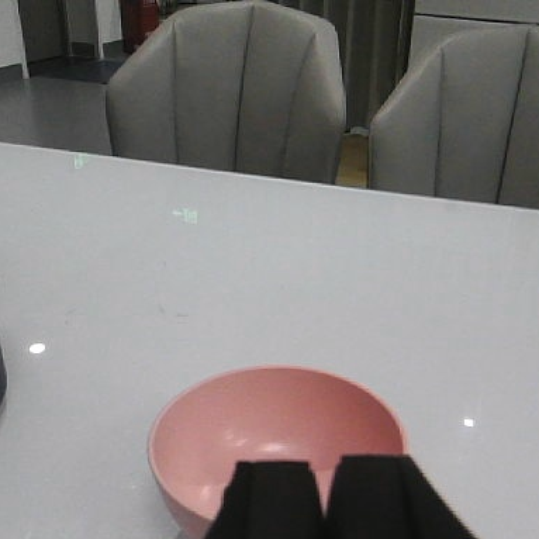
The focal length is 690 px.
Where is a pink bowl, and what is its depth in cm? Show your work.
Position in the image: (266, 411)
Edge pixels: (154, 472), (386, 407)
Size in pixels = sqrt((386 - 154)^2 + (472 - 407)^2) = 241 px
Physical size ≈ 13.0 cm
Distance from the camera = focal length * physical size / size in pixels = 690 * 13.0 / 241 = 37.2 cm
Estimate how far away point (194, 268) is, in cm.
67.2
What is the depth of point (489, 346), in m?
0.567
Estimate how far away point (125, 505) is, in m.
0.394
